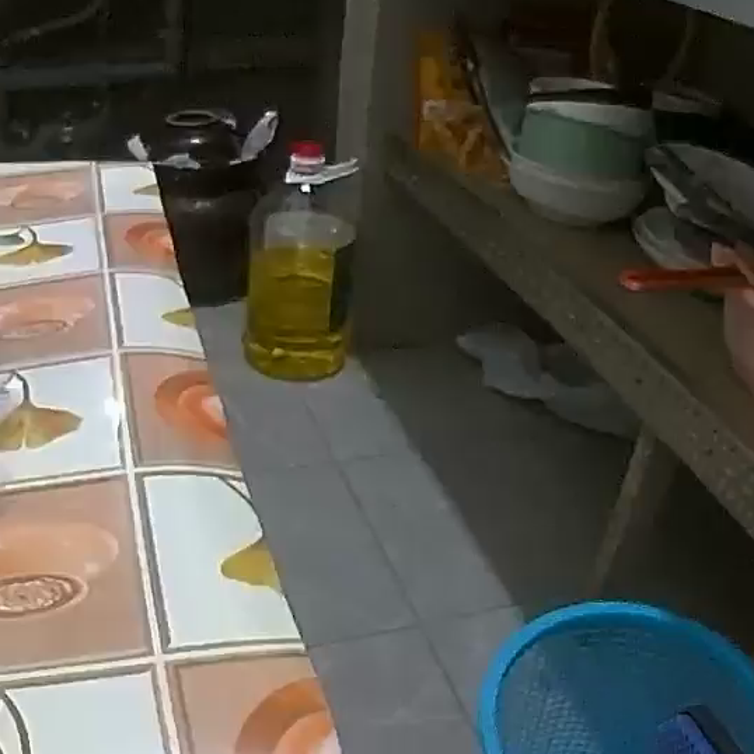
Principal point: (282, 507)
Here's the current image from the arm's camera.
Hey, could you tell me where the oil bottle sits relative to the gripper camera? Give me x, y, z in centimetres, with the axes defined as x forward, y left, z up.

(118.6, 0.4, 37.4)

